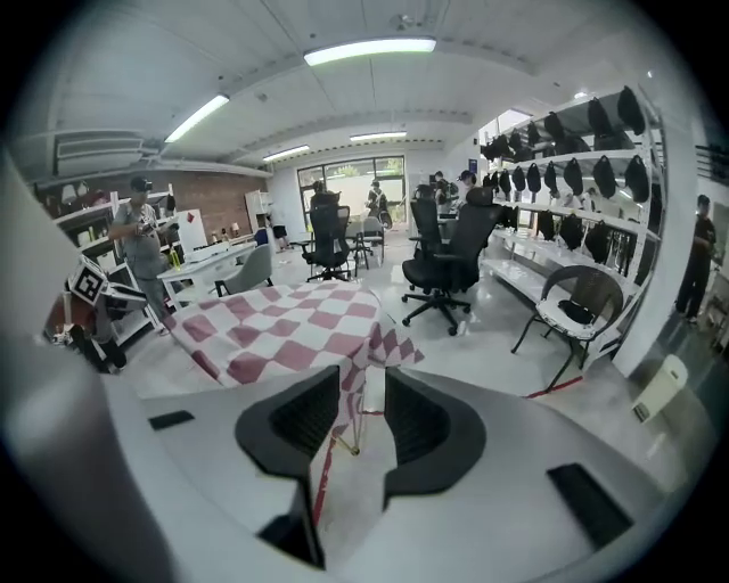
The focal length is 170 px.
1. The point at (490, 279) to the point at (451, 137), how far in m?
3.97
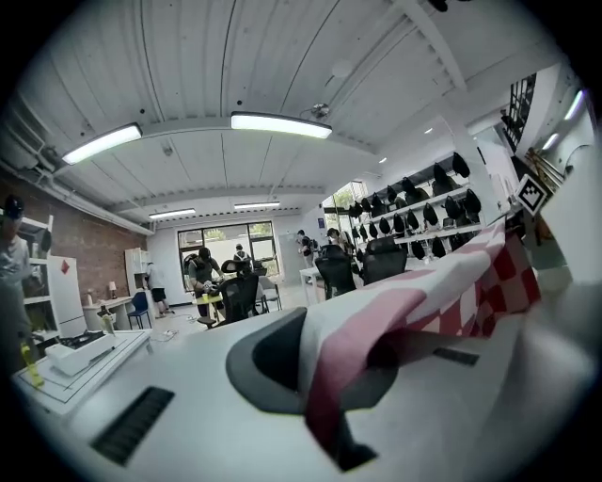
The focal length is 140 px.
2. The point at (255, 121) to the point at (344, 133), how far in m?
1.51
